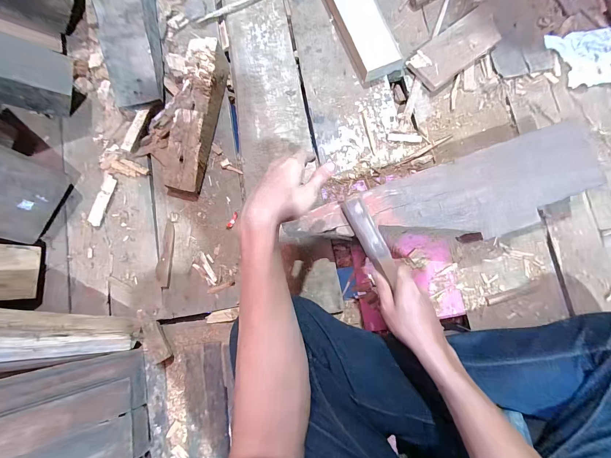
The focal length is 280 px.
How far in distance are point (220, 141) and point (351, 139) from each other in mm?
274

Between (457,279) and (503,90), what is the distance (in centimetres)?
40.1

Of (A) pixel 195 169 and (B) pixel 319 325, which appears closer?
(B) pixel 319 325

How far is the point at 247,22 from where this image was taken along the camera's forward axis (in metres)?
0.624

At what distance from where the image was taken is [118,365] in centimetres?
50.9

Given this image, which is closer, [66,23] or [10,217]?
[10,217]

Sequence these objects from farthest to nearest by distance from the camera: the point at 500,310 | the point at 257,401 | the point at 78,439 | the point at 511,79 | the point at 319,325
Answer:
the point at 511,79, the point at 500,310, the point at 78,439, the point at 319,325, the point at 257,401

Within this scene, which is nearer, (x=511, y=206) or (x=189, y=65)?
(x=511, y=206)

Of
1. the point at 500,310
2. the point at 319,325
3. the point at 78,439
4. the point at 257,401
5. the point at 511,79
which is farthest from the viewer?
the point at 511,79

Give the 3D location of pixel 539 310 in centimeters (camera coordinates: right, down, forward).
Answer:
(42.8, 15.0, 51.3)

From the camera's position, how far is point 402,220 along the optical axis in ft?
1.524

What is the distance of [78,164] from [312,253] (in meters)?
0.531

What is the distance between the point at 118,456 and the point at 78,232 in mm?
414

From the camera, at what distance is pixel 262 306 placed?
0.283 metres

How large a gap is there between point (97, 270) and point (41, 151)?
11.75 inches

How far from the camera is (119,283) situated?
56.4 centimetres

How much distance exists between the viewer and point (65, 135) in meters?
0.602

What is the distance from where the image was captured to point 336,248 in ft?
1.830

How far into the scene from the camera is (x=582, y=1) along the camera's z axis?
0.601 meters

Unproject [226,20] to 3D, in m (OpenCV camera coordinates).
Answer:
(-0.178, -0.473, 0.635)

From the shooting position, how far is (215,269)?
55.2 centimetres

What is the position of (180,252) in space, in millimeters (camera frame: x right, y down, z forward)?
(-247, 47, 555)

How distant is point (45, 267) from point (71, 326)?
7.47 inches
